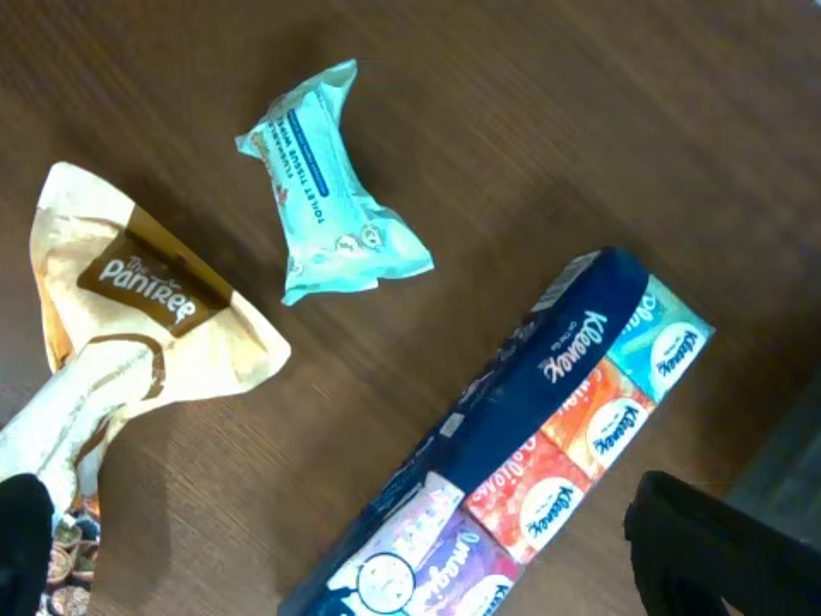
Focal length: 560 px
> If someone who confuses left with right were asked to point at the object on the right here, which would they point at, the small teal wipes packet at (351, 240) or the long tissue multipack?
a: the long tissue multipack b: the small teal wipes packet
b
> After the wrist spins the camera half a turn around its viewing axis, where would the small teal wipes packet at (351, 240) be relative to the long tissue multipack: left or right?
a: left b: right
b
